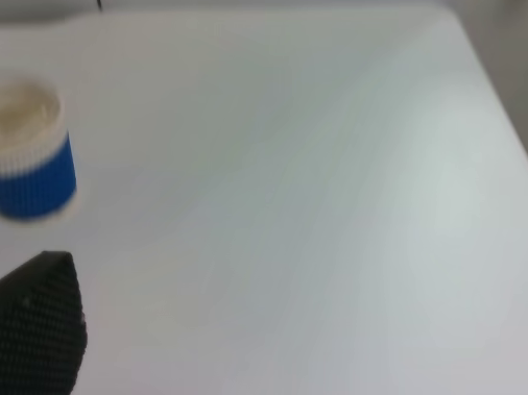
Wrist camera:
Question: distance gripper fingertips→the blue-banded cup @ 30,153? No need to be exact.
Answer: 36 centimeters.

